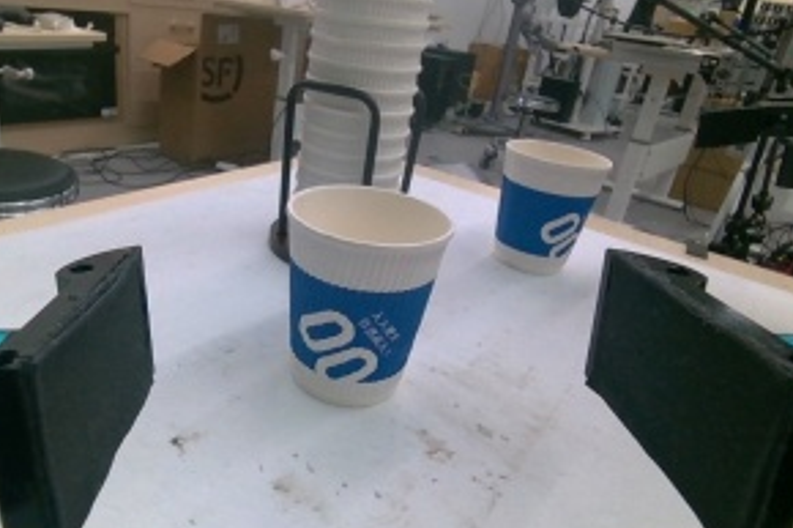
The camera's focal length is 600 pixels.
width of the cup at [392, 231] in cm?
Maybe 6.3 centimeters.
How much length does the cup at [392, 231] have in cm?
It's 10.6 centimeters long.
